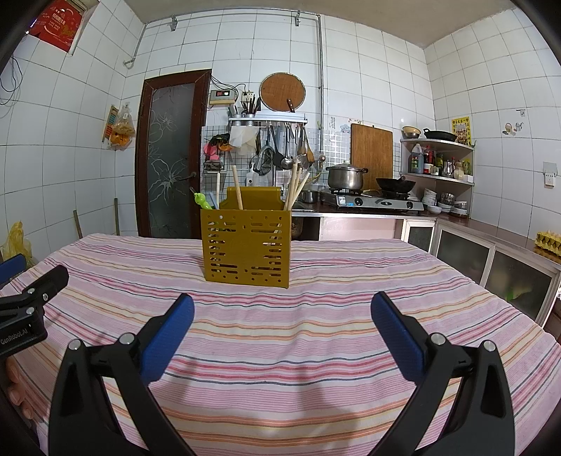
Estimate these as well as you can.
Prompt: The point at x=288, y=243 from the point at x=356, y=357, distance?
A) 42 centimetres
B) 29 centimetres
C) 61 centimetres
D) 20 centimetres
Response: D

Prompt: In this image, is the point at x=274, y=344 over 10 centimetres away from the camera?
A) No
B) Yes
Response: B

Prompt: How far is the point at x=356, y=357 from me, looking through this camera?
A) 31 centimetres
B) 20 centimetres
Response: B

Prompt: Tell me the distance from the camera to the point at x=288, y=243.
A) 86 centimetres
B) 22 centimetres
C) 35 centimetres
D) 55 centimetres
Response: C

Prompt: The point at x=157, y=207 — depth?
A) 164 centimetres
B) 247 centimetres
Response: A

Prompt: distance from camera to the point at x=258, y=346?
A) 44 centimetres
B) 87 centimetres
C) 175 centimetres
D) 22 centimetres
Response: D

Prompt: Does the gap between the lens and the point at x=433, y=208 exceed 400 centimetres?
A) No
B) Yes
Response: A

